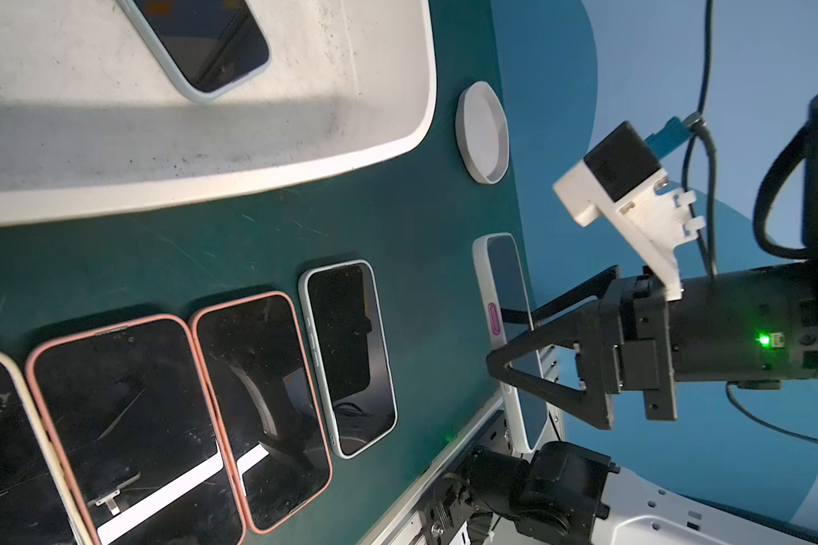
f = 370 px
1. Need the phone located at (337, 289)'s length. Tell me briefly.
About 152 mm.
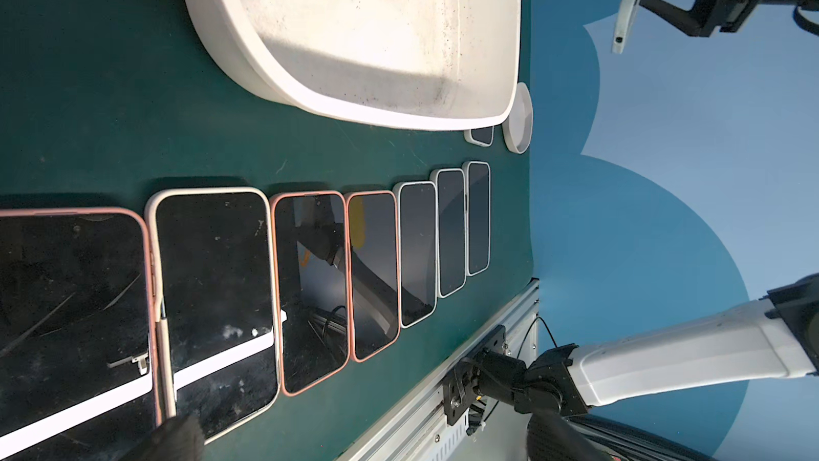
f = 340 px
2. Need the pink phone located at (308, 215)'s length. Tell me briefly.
About 149 mm.
